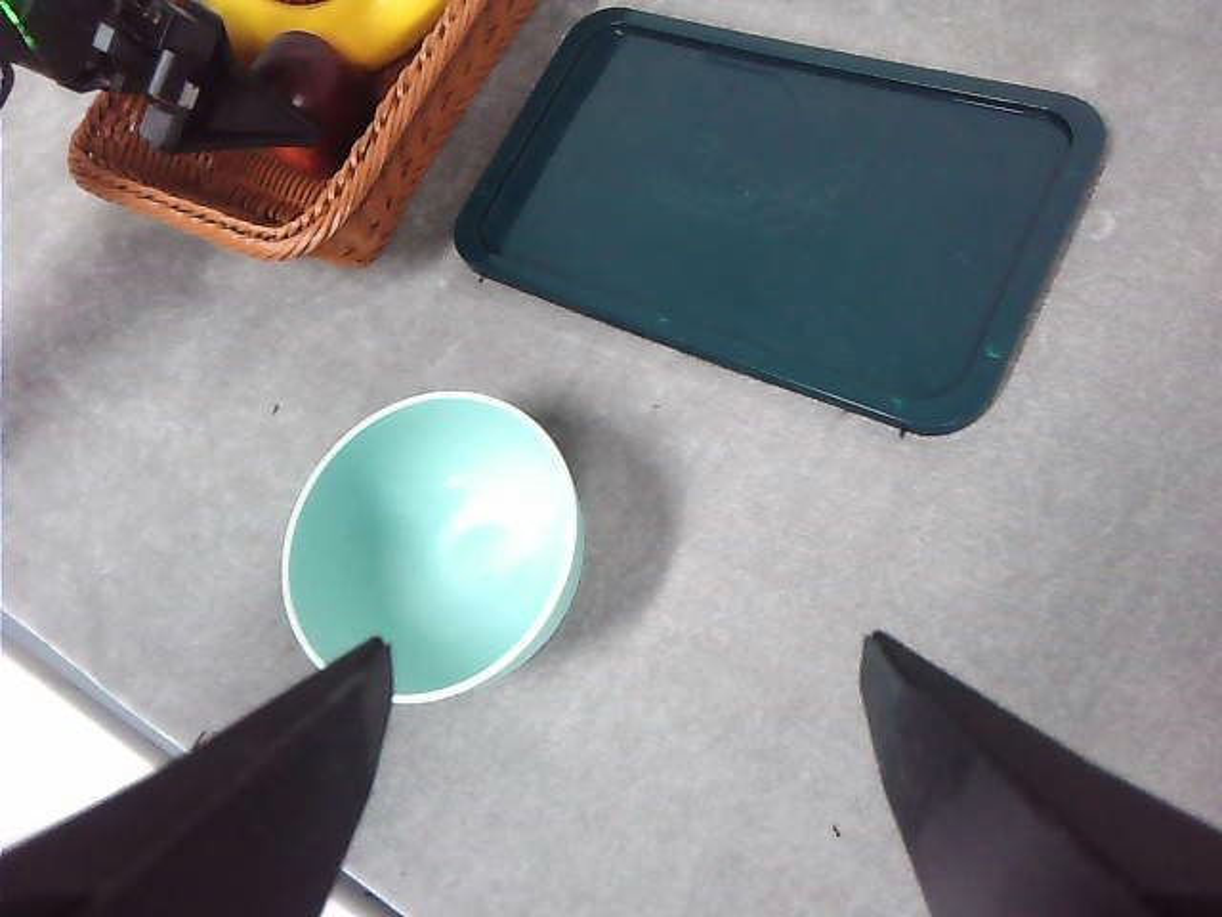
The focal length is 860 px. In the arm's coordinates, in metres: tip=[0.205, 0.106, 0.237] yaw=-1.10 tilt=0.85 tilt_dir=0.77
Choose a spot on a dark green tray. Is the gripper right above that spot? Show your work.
Dark green tray: pixel (783, 213)
Going straight down, the gripper lands at: (811, 780)
Error right in the image ≈ 0.010 m, ignoring height (the point only appears left of the landing spot because of the viewpoint)
Error up in the image ≈ 0.237 m
Image right, in the arm's axes = (cos(yaw), sin(yaw)) = (cos(-1.10), sin(-1.10)) = (0.454, -0.891)
Image up, in the arm's axes = (-sin(yaw), cos(yaw)) = (0.891, 0.454)
Move = error right * image right + error up * image up = 0.010 * (0.454, -0.891) + 0.237 * (0.891, 0.454) = (0.216, 0.099) m
Goal = tip + move = (0.205, 0.106) + (0.216, 0.099) = (0.421, 0.205) m
Distance to move = sqrt(0.216^2 + 0.099^2) = 0.238 m
Lined up (within 0.02 m)? 0.238 >= 0.02, so no
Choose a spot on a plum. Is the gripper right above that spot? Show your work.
Plum: pixel (316, 79)
Going straight down, the gripper lands at: (811, 780)
Error right in the image ≈ -0.206 m
Error up in the image ≈ 0.323 m
Image right, in the arm's axes = (cos(yaw), sin(yaw)) = (cos(-1.10), sin(-1.10)) = (0.454, -0.891)
Image up, in the arm's axes = (-sin(yaw), cos(yaw)) = (0.891, 0.454)
Move = error right * image right + error up * image up = -0.206 * (0.454, -0.891) + 0.323 * (0.891, 0.454) = (0.194, 0.330) m
Goal = tip + move = (0.205, 0.106) + (0.194, 0.330) = (0.399, 0.436) m
Distance to move = sqrt(0.194^2 + 0.330^2) = 0.383 m
Lined up (within 0.02 m)? 0.383 >= 0.02, so no
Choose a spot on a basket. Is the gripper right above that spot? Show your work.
Basket: pixel (365, 182)
Going straight down, the gripper lands at: (811, 780)
Error right in the image ≈ -0.168 m
Error up in the image ≈ 0.249 m
Image right, in the arm's axes = (cos(yaw), sin(yaw)) = (cos(-1.10), sin(-1.10)) = (0.454, -0.891)
Image up, in the arm's axes = (-sin(yaw), cos(yaw)) = (0.891, 0.454)
Move = error right * image right + error up * image up = -0.168 * (0.454, -0.891) + 0.249 * (0.891, 0.454) = (0.146, 0.263) m
Goal = tip + move = (0.205, 0.106) + (0.146, 0.263) = (0.351, 0.369) m
Distance to move = sqrt(0.146^2 + 0.263^2) = 0.301 m
Lined up (within 0.02 m)? 0.301 >= 0.02, so no
